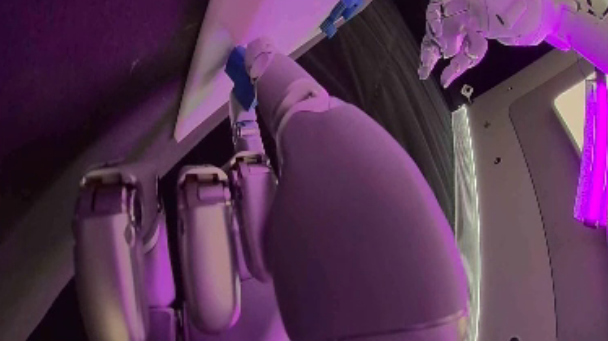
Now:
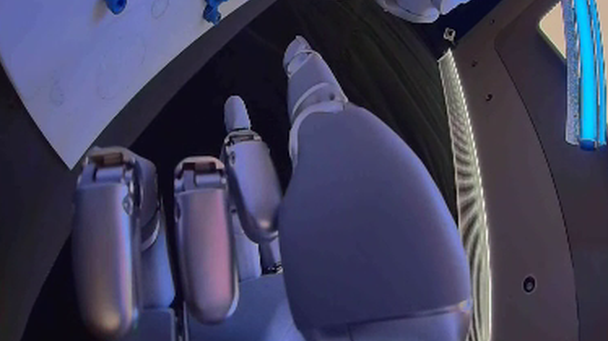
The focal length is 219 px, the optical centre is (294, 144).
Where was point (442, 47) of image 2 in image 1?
[458, 102]
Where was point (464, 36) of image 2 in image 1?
[480, 96]
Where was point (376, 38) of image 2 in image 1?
[403, 79]
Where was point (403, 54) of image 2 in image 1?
[424, 100]
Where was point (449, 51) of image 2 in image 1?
[464, 106]
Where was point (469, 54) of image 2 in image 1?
[482, 114]
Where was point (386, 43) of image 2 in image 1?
[411, 85]
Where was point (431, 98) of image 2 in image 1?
[443, 148]
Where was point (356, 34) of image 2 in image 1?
[388, 72]
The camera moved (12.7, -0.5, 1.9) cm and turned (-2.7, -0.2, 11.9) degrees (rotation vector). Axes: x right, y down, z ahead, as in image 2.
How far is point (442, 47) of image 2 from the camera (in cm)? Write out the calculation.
Same point in image 1: (458, 102)
Lens distortion: too large to triangulate
Depth by eye ~ 268.3 cm
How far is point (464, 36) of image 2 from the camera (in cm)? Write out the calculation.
Same point in image 1: (480, 96)
Lens distortion: too large to triangulate
Depth by eye ~ 249.3 cm
